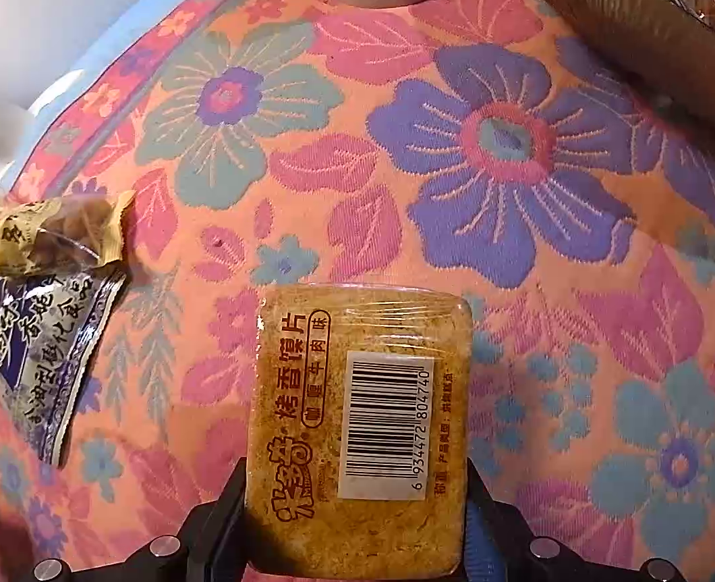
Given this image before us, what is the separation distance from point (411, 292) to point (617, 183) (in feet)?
0.33

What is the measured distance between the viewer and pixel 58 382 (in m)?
0.17

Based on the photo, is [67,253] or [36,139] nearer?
[67,253]

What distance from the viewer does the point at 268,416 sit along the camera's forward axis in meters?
0.09

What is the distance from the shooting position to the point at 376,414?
0.303ft

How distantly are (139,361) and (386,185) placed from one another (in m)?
0.13

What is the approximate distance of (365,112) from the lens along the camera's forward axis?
0.17 metres

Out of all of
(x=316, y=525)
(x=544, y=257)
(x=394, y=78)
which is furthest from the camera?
(x=394, y=78)

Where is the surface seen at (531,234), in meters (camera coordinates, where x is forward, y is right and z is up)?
(0.136, 0.060, 0.021)

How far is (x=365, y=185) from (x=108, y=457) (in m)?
0.17

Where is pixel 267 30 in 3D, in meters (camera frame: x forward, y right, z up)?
(0.201, -0.049, 0.151)

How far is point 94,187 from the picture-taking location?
8.12 inches

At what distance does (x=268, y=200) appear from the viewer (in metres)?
0.17

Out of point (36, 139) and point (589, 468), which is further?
point (36, 139)

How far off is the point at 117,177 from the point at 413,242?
171 mm

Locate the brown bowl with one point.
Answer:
(658, 38)

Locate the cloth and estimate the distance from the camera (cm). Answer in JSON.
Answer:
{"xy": [489, 213], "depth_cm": 14.2}

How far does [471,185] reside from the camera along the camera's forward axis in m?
0.15

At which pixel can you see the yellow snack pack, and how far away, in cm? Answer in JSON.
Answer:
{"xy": [361, 429], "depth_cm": 9.1}

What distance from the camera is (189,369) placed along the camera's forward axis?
6.20 inches
